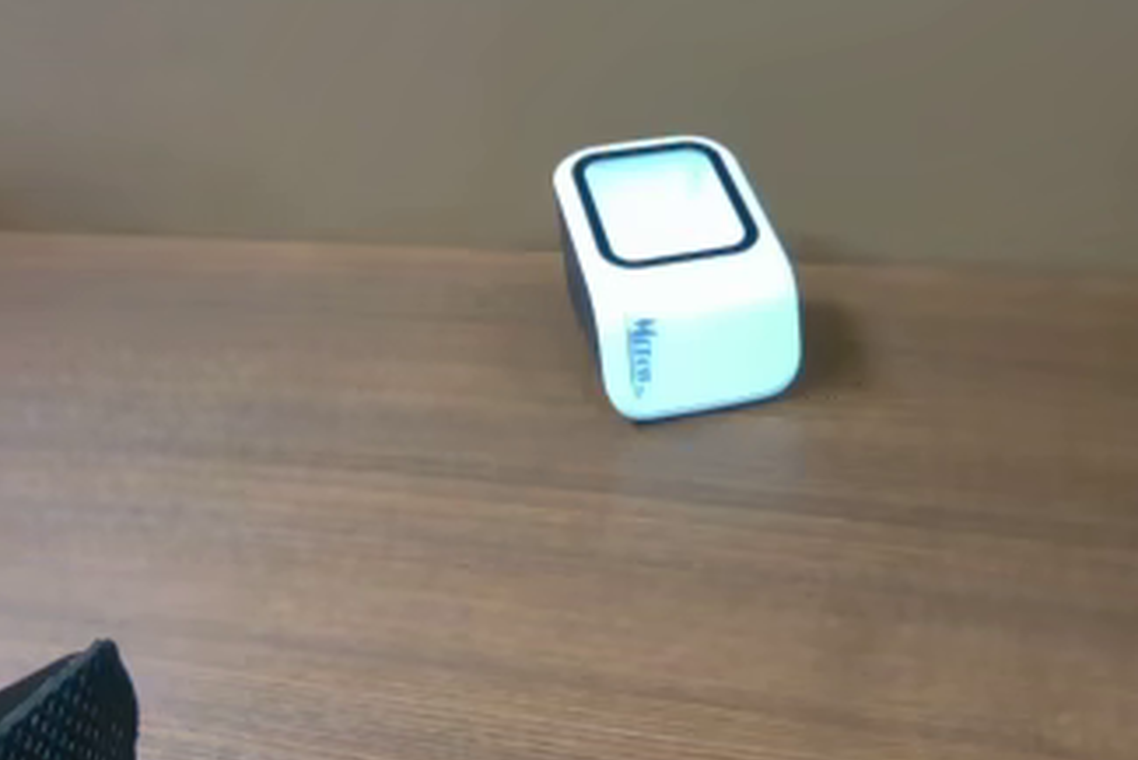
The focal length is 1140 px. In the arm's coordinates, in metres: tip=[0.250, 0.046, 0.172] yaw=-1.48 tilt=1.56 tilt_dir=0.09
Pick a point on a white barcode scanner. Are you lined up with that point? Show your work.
White barcode scanner: pixel (681, 274)
Going straight down, the gripper lands: below the picture
Offset right in the picture ≈ -0.007 m
Offset up in the picture ≈ 0.369 m
Picture right, in the arm's axes = (cos(yaw), sin(yaw)) = (cos(-1.48), sin(-1.48)) = (0.091, -0.996)
Picture up, in the arm's axes = (-sin(yaw), cos(yaw)) = (0.996, 0.091)
Move = offset right × picture right + offset up × picture up = -0.007 × (0.091, -0.996) + 0.369 × (0.996, 0.091) = (0.367, 0.041) m
Goal = tip + move = (0.250, 0.046) + (0.367, 0.041) = (0.617, 0.087) m
Length of the move = √(0.367² + 0.041²) = 0.369 m
Lined up (within 0.02 m)? 0.369 ≥ 0.02, so no
